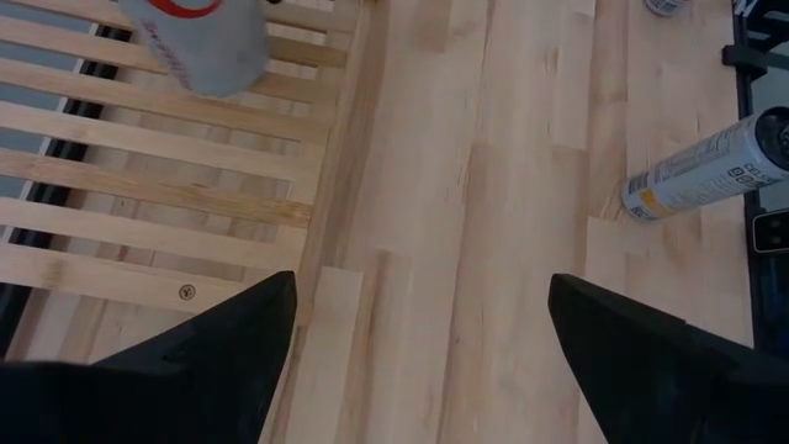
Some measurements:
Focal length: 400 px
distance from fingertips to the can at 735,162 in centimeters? The can at 735,162 is 34.2 centimetres away.
